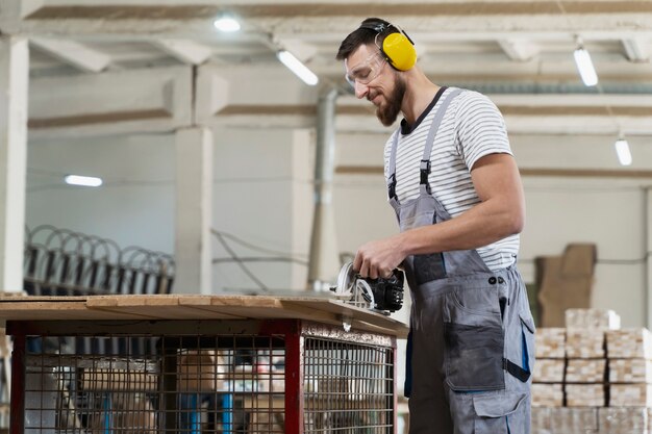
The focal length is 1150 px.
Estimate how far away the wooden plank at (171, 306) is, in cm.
246.1
